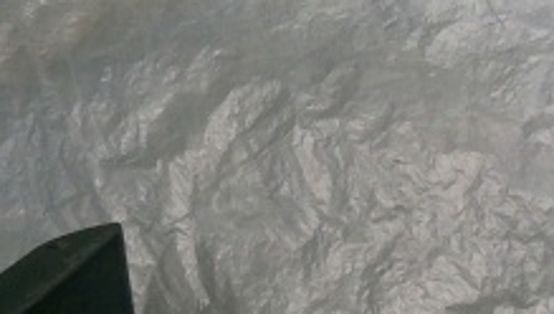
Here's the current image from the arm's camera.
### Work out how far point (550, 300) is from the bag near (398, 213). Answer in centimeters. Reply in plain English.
About 3.2cm.

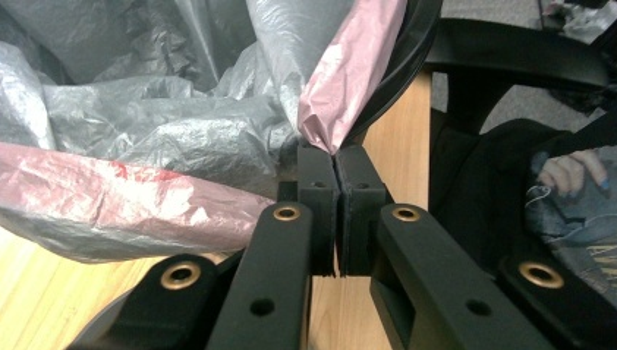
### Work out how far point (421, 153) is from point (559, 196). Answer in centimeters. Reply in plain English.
About 15.0cm.

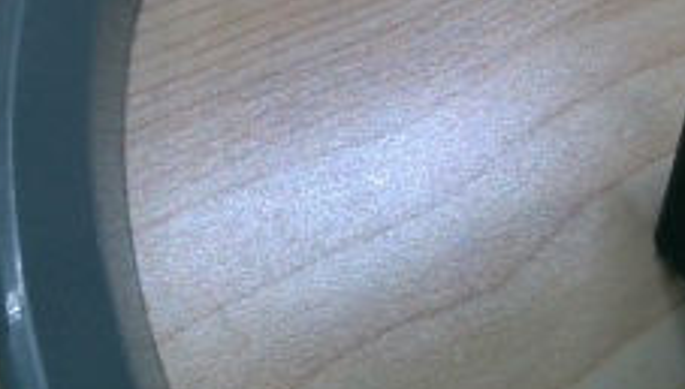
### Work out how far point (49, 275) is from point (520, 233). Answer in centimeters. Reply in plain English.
About 6.5cm.

